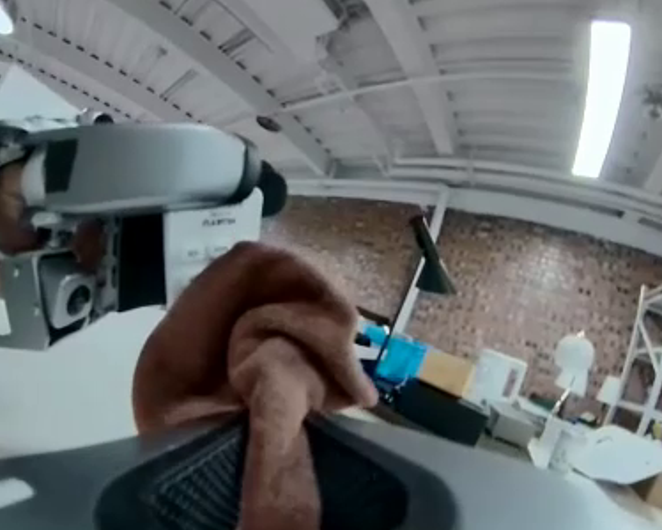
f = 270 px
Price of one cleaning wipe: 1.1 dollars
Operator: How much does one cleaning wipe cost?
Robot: One cleaning wipe costs 1.1 dollars.
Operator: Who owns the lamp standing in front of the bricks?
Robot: I can't tell who owns the lamp from what I see.
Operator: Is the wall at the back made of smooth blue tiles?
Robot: No, the wall at the back is made of reddish-brown bricks.
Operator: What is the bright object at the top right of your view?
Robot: It's a long, lit ceiling light.
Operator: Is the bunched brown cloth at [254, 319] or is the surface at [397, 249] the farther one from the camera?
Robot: the surface at [397, 249]
